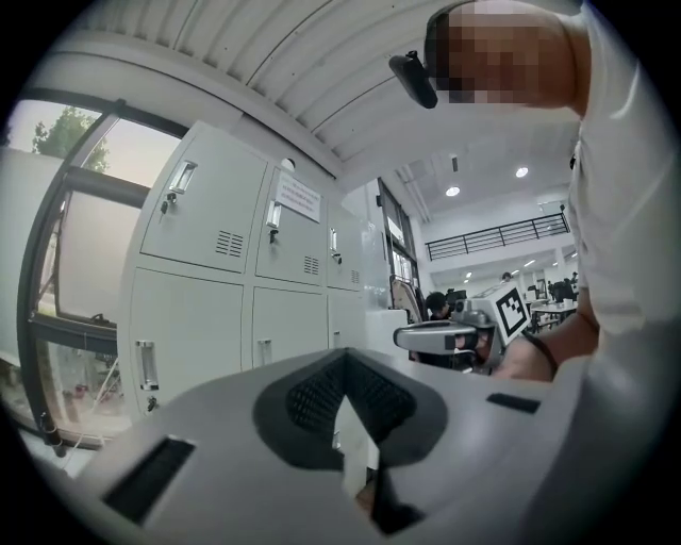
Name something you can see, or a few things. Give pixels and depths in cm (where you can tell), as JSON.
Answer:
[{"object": "small louvred vent", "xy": [230, 244], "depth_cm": 36.9}, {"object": "slim upright handle", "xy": [180, 178]}]

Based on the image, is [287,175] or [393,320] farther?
[393,320]

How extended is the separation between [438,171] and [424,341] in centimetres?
557.8

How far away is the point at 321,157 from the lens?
4.385 feet

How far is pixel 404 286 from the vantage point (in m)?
2.247

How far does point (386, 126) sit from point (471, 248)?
5.828 metres

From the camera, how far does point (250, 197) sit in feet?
1.398

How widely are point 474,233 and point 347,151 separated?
232.54 inches

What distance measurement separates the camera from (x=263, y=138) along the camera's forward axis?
3.159 feet

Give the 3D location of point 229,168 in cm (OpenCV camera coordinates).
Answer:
(-33.4, -30.8, 37.4)

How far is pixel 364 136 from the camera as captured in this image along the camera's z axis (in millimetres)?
1283

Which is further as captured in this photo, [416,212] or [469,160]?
[416,212]

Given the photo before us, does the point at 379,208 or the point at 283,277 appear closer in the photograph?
the point at 283,277

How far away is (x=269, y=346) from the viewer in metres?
0.406

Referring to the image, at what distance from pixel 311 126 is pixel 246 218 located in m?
1.405

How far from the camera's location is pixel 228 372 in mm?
304

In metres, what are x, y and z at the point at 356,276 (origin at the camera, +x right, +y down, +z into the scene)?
(0.079, 0.024, 0.812)

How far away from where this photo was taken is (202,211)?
1.035 feet
